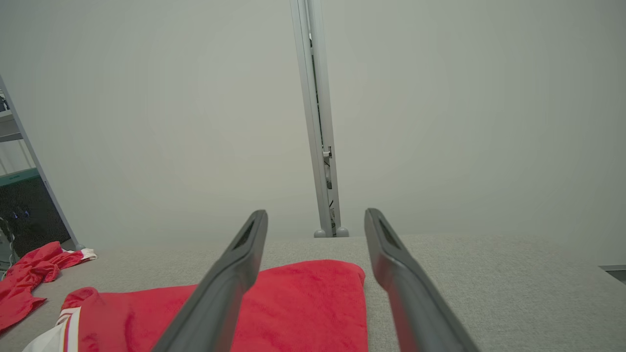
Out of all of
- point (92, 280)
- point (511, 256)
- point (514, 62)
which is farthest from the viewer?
point (514, 62)

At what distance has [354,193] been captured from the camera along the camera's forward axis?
727 mm

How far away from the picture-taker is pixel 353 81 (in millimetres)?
634

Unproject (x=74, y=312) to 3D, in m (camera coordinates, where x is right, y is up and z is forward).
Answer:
(-0.280, -0.163, 0.272)

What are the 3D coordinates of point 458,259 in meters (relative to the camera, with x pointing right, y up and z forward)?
(0.226, -0.132, 0.369)

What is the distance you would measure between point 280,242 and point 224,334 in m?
0.430

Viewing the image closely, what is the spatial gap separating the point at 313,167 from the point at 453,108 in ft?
1.306

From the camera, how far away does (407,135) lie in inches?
25.77

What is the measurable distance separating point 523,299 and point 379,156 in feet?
1.494

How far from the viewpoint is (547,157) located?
615mm

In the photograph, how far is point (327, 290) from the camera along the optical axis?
283mm

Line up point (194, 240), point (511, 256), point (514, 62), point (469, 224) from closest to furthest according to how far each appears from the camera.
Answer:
point (511, 256), point (514, 62), point (469, 224), point (194, 240)

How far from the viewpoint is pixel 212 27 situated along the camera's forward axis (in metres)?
0.622

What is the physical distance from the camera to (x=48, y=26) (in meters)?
0.661

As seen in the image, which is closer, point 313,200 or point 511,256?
point 511,256

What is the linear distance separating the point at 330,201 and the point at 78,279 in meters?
0.595

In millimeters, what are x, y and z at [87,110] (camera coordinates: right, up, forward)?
(-693, 198, 731)

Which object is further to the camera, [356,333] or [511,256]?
[511,256]

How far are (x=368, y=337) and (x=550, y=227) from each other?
0.749 metres

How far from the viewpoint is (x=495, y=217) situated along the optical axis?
0.684m

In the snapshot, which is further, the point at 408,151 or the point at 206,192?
the point at 206,192

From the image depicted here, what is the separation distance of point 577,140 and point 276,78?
2.614ft

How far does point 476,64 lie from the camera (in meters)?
0.580
